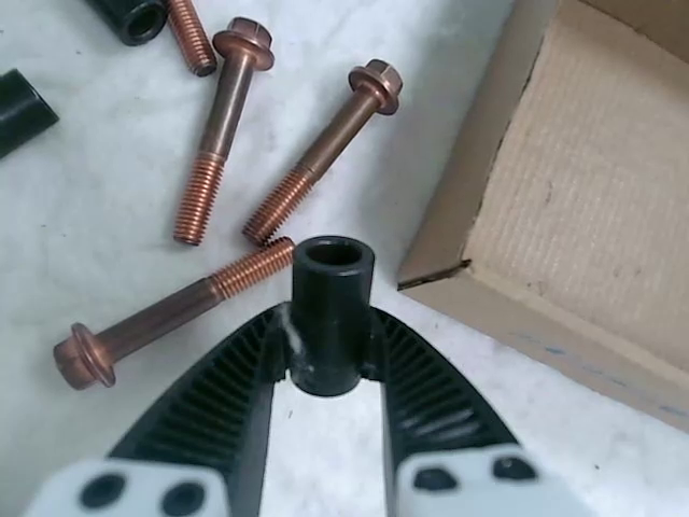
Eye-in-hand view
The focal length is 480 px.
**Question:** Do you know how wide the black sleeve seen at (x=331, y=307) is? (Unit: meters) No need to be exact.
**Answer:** Measured across, the black sleeve seen at (x=331, y=307) comes to 0.02 m.

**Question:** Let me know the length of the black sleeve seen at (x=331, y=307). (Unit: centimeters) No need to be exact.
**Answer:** The longest visible dimension of the black sleeve seen at (x=331, y=307) is 4 cm.

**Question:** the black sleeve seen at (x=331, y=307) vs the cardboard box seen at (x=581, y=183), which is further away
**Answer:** Checking the black sleeve seen at (x=331, y=307) against the cardboard box seen at (x=581, y=183), the farther from the camera turns out to be the cardboard box.

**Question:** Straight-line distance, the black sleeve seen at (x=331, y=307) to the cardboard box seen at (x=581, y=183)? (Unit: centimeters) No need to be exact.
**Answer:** The distance from the black sleeve seen at (x=331, y=307) to the cardboard box seen at (x=581, y=183) is 15 cm.

